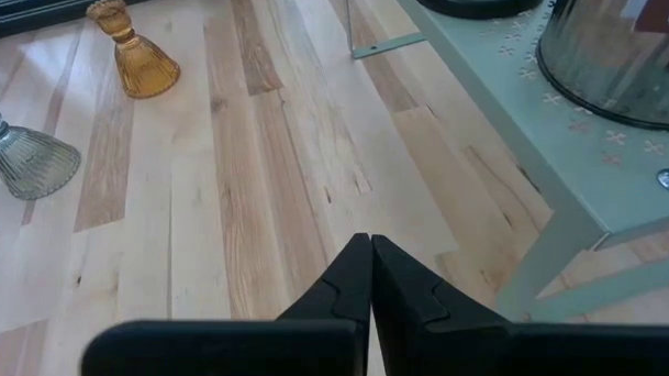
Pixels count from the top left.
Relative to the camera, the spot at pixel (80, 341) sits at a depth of 25.6cm.
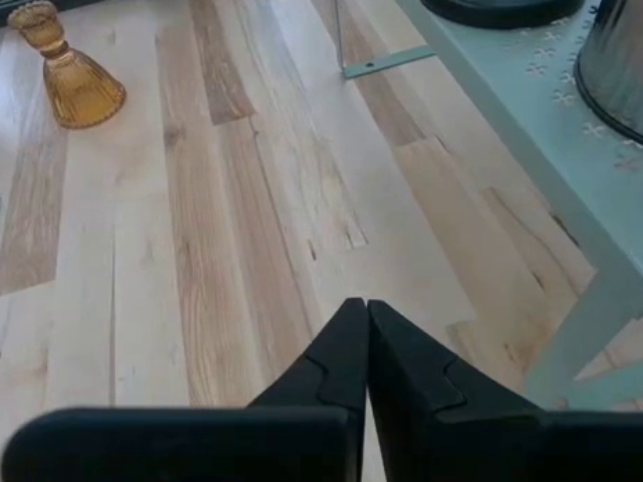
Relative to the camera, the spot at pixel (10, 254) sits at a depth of 33.2cm.
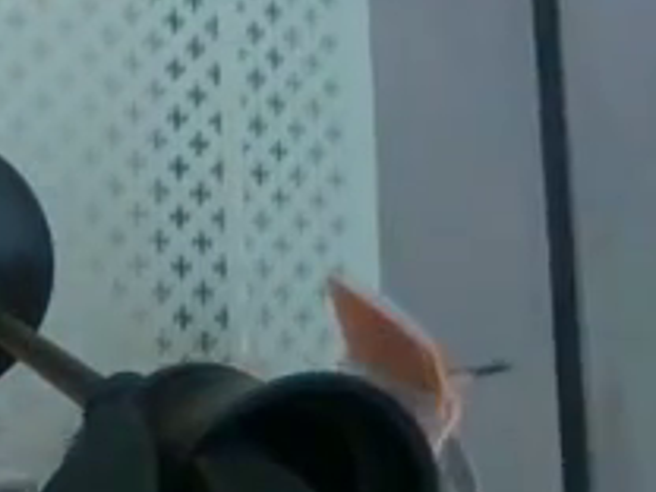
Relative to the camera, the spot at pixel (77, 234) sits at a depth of 29.9cm.
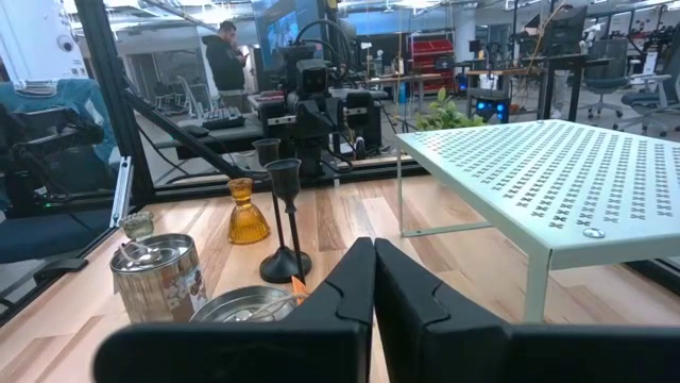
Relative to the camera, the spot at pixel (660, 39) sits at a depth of 299.7cm.
